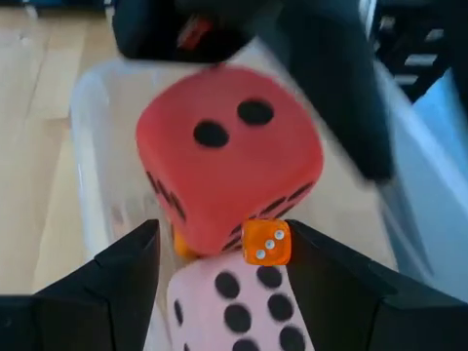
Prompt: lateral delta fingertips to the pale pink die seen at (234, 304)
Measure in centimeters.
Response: Maybe 1.7 centimeters right.

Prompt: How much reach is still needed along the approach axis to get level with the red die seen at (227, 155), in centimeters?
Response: About 4.8 centimeters, forward only.

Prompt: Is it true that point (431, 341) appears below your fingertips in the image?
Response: Yes.

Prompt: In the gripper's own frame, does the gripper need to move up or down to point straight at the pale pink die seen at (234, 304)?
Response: It's down in the gripper's frame.

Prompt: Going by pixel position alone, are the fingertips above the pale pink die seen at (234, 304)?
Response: Yes.

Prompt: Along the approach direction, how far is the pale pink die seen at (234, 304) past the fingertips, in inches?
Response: 2.2 inches in the pointing direction.

